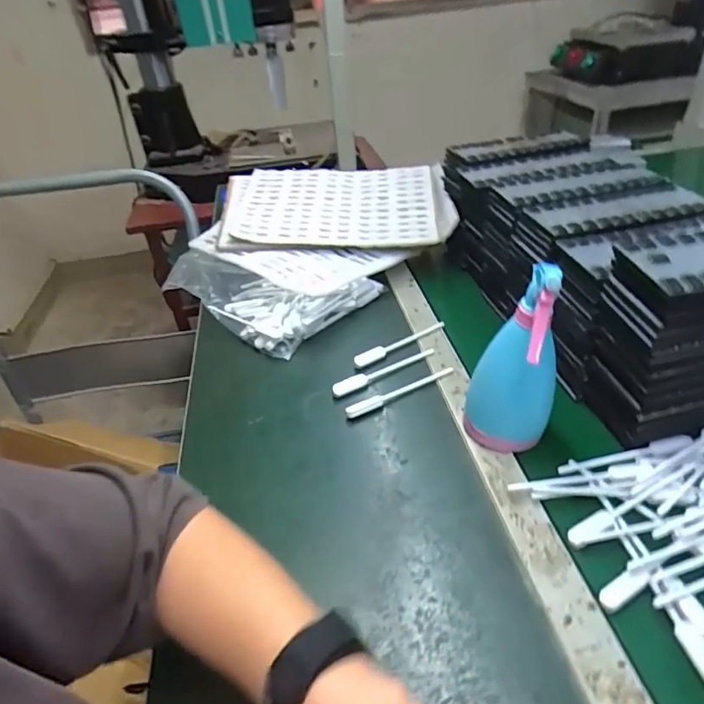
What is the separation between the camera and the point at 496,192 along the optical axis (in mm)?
653

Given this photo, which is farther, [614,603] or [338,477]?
[338,477]

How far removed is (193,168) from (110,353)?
52.8 centimetres

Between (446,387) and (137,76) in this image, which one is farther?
(137,76)

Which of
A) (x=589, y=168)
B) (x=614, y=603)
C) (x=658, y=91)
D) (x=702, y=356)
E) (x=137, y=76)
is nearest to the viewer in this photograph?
(x=614, y=603)

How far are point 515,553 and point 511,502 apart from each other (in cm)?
4.8

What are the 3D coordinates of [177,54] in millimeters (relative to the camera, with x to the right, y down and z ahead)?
(-435, -742, 1272)

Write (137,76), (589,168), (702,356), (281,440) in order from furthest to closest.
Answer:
(137,76) > (589,168) > (281,440) > (702,356)

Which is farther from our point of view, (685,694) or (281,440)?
(281,440)

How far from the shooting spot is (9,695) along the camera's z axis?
228 millimetres

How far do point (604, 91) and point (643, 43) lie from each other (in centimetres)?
18.1

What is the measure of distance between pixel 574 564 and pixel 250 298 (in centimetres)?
53.8

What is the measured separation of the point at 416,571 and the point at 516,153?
599mm

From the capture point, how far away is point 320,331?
0.706 meters

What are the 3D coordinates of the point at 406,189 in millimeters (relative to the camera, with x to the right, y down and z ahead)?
(93, -275, 858)

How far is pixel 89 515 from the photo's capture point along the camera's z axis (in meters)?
0.303

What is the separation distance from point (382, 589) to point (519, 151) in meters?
0.627

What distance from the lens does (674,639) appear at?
35.7 centimetres

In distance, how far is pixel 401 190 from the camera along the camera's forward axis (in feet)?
2.804

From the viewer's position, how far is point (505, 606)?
38.9 centimetres

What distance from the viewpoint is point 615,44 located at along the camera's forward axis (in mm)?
1825

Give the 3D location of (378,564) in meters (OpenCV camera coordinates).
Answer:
(0.022, 0.179, 0.424)

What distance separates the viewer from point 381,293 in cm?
76.4
